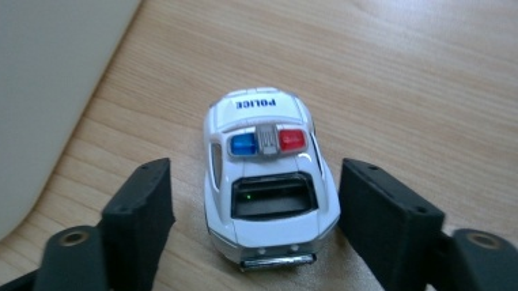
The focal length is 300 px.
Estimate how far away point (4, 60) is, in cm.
8.8
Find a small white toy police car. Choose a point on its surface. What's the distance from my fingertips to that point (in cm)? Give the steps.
Where the fingertips would meet: pixel (252, 180), depth ≈ 11.2 cm
Small white toy police car: pixel (271, 195), depth ≈ 9.0 cm
Ahead = object depth - fingertip depth = 9.0 - 11.2 = -2.2 cm
Right of the fingertips ≈ 0.4 cm
Down from the fingertips ≈ 0.3 cm
Straight-line distance = sqrt(ahead^2 + right^2 + down^2) = sqrt((-2.2)^2 + 0.4^2 + 0.3^2) = 2.3 cm
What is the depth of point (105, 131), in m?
0.131
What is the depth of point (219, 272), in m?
0.103
